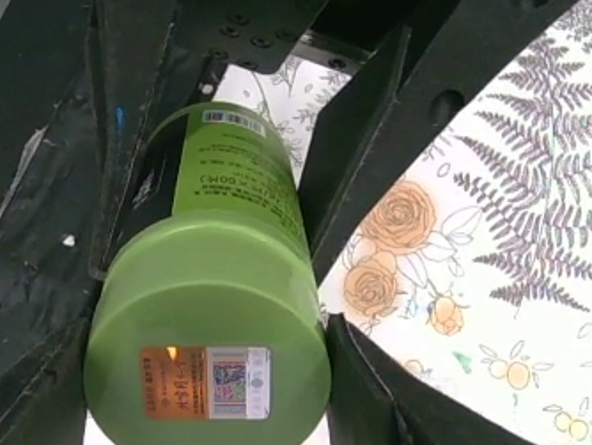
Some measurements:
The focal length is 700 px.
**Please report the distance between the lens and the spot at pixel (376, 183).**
around 7 in

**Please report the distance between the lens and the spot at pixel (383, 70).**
around 7 in

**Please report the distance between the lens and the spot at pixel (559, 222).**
around 15 in

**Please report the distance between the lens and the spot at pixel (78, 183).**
around 14 in

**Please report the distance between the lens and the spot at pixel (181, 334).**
around 5 in

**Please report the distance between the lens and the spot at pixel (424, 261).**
around 14 in

